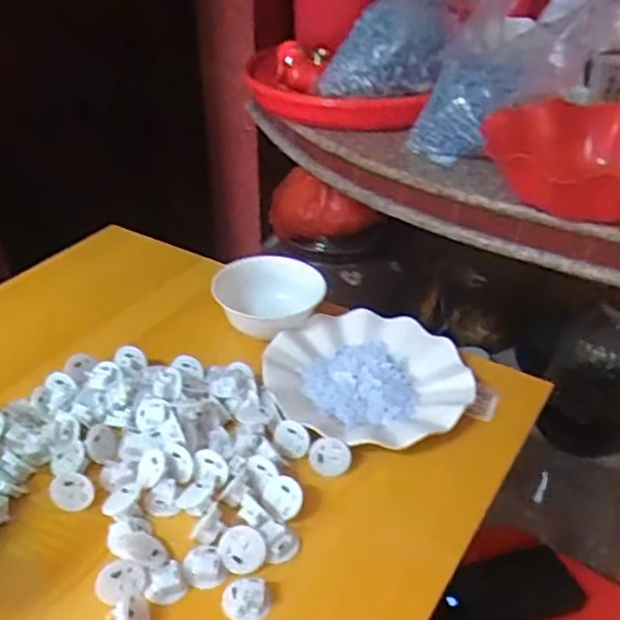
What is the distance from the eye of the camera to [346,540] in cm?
46.6

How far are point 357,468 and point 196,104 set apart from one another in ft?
2.87

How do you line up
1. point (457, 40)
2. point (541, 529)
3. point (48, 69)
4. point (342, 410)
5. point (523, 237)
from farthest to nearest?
point (48, 69) > point (541, 529) > point (457, 40) > point (523, 237) > point (342, 410)

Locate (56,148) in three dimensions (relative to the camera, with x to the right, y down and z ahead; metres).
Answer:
(-0.540, -0.341, 1.336)

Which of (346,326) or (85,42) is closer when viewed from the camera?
(346,326)

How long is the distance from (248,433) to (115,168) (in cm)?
98.6

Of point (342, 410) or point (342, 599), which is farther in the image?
point (342, 410)

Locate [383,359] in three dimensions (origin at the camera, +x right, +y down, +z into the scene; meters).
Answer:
(0.071, 0.050, 0.618)

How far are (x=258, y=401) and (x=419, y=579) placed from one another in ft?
0.64

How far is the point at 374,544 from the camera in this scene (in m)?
0.47

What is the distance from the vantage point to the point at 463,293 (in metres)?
1.30

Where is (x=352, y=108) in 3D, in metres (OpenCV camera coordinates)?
(0.055, -0.268, 0.881)

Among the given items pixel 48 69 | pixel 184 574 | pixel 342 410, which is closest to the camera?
pixel 184 574

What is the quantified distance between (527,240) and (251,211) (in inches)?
30.42

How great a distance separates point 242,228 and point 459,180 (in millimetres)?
730

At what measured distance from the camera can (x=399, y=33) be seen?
33.88 inches

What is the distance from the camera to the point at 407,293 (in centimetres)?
131.2

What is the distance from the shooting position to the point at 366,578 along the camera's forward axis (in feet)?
1.46

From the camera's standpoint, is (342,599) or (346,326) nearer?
(342,599)

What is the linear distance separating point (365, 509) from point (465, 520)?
0.08 m

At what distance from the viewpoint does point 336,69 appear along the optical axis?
882 millimetres

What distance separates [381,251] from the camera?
1.22 metres

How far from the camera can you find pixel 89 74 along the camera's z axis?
118.3 centimetres
